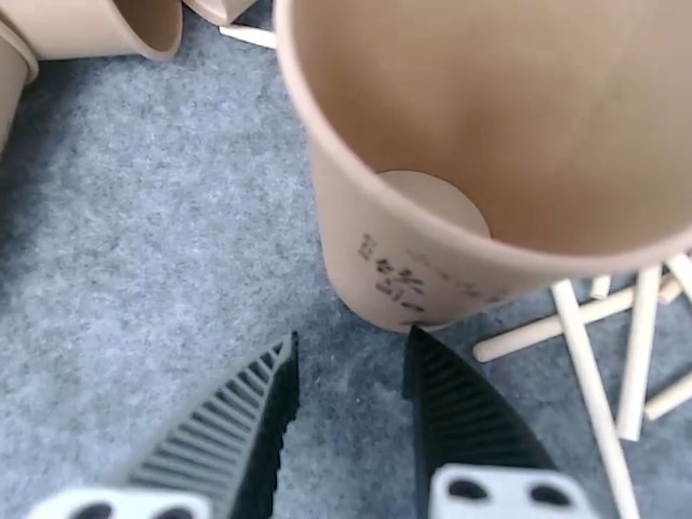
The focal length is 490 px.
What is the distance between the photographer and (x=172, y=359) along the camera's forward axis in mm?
137

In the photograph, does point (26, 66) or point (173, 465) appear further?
point (26, 66)

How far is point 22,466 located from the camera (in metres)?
0.131

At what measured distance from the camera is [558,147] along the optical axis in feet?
0.336

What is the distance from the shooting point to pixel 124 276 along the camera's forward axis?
0.142m

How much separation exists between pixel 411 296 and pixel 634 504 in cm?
9.3

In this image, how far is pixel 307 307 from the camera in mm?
140

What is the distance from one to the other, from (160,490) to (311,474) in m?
0.063

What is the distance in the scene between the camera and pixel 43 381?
0.135 metres

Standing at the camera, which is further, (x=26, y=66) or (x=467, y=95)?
(x=26, y=66)

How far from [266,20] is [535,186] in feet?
0.341

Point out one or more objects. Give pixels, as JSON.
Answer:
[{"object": "upright paper cup", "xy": [411, 271]}]

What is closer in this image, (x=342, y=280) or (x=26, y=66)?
(x=342, y=280)

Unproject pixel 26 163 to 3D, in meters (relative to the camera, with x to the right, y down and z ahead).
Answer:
(-0.097, -0.030, 0.150)

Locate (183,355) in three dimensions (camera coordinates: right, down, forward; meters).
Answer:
(-0.045, 0.027, 0.137)

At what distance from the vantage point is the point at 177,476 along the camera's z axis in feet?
0.255

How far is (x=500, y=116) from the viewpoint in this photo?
113 millimetres

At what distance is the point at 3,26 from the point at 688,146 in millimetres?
151
